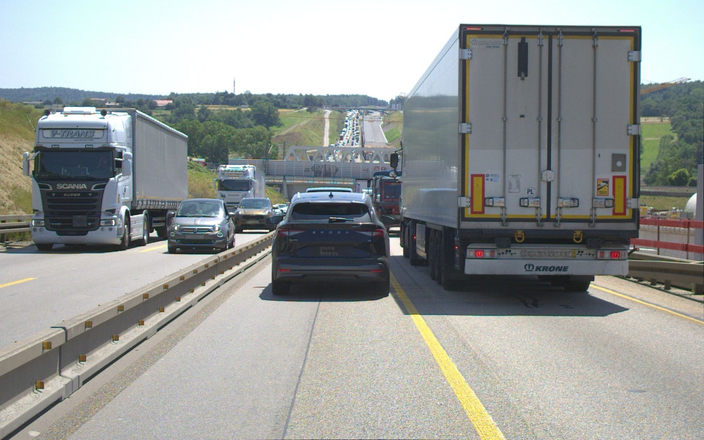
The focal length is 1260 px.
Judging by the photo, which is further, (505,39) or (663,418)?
(505,39)

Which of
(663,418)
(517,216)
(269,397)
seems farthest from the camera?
(517,216)

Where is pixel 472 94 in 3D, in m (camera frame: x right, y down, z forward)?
(1.69, -1.66, 17.34)

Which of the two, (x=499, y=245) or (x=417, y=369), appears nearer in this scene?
(x=417, y=369)

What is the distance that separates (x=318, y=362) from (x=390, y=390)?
1.75 metres

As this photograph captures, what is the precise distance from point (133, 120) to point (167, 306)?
72.0ft

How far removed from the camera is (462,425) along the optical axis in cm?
842

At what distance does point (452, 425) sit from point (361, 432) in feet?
2.00

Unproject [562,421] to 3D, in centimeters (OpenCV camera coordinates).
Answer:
(146, 140, 858)

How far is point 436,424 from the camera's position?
27.6ft

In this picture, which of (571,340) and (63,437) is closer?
(63,437)

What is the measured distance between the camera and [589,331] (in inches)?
567

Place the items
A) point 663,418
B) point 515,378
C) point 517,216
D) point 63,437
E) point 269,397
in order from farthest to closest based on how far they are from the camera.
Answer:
point 517,216 → point 515,378 → point 269,397 → point 663,418 → point 63,437

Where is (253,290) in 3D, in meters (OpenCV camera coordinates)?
(-1.54, 1.19, 20.10)

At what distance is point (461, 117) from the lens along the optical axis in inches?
753

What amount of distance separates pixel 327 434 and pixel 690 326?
8316 mm

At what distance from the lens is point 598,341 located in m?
13.3

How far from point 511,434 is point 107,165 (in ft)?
98.4

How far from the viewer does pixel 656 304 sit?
1829 centimetres

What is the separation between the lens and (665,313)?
16970mm

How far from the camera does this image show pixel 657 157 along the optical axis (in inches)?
688

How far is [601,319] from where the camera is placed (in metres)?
15.8

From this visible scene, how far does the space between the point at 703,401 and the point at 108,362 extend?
4815 millimetres
